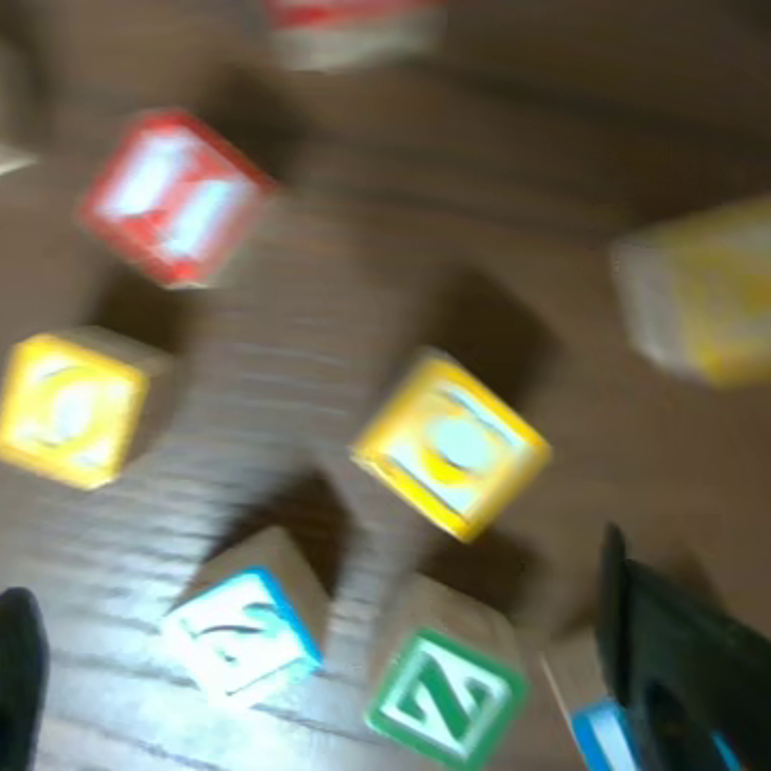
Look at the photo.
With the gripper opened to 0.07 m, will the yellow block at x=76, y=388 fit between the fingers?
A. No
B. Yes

B

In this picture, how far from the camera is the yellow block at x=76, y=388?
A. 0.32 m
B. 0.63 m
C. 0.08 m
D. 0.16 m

D

